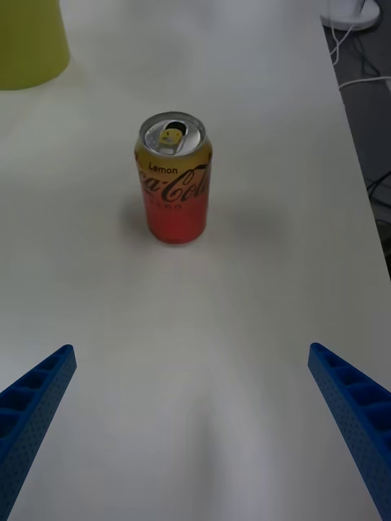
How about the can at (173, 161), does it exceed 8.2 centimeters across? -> No.
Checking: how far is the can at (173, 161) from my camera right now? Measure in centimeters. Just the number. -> 24.5
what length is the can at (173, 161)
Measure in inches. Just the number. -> 5.0
